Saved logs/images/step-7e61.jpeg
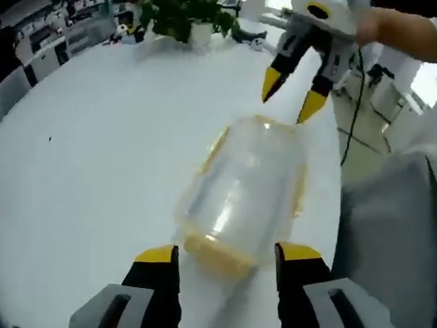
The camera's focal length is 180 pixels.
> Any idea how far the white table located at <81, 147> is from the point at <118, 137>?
roughly 3.2 inches
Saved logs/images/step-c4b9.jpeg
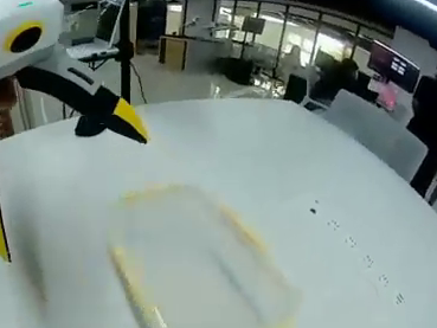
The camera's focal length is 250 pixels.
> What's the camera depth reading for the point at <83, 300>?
roughly 7.4 inches
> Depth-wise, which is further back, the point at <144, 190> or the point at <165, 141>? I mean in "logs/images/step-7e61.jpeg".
the point at <165, 141>
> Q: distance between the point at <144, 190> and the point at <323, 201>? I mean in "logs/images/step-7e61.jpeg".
roughly 11.0 inches
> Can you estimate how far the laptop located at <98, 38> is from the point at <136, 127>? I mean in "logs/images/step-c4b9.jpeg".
roughly 28.3 inches
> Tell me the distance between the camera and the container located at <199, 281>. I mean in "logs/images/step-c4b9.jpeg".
roughly 9.5 inches
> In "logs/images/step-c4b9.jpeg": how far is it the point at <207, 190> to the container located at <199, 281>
roughly 6.3 inches
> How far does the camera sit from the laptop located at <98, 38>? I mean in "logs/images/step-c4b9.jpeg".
roughly 28.4 inches
